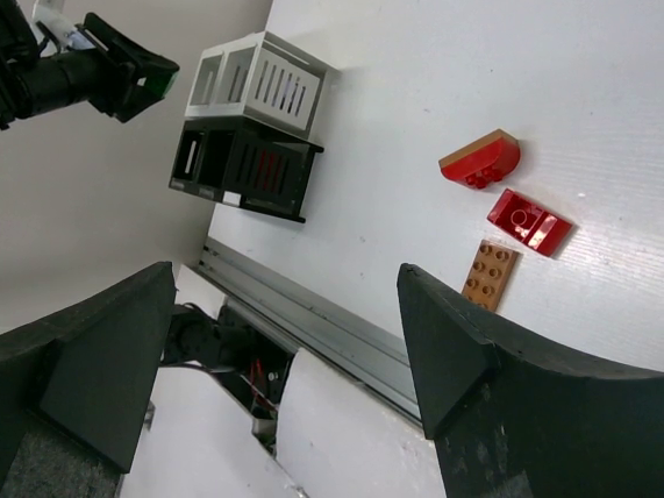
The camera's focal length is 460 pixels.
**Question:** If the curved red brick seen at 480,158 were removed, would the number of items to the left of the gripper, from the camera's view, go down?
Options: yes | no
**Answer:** no

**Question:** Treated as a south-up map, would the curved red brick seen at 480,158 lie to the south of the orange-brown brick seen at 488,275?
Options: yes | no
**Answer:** yes

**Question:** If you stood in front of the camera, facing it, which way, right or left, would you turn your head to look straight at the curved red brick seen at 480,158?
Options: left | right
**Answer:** left

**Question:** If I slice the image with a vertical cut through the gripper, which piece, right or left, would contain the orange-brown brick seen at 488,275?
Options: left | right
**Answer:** right

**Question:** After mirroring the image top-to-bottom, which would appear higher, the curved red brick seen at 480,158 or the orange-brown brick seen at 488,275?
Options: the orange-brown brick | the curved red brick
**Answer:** the orange-brown brick

